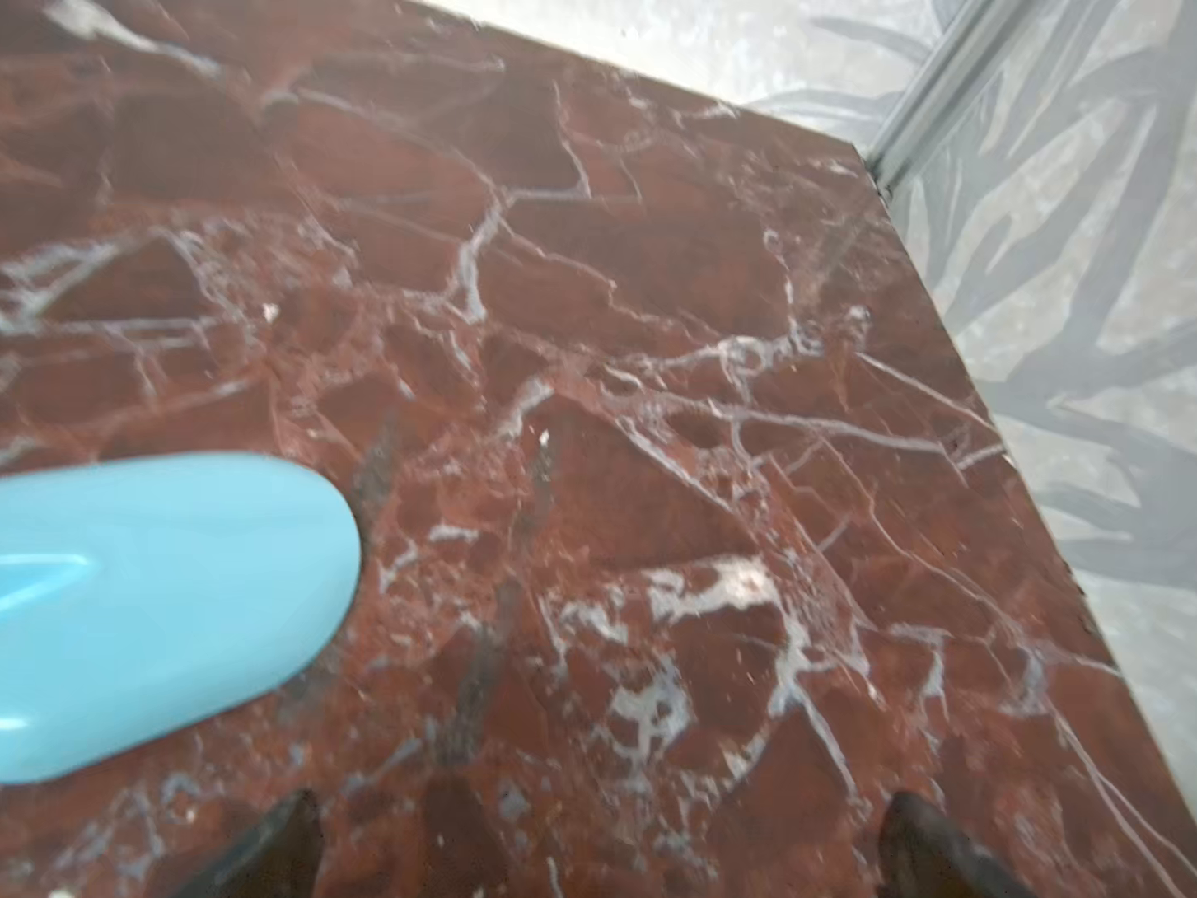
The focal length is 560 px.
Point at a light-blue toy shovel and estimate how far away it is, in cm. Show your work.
Location: (123, 595)
Edge pixels: (68, 468), (112, 754)
Size in the image = sqrt((112 - 68)**2 + (754 - 468)**2) = 289 px
True size ~ 6.5 cm
Distance = focal length * true size / size in the image = 560 * 6.5 / 289 = 12.6 cm
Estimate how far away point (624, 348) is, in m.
0.237
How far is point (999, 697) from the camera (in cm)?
21.0
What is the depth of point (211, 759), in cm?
13.0
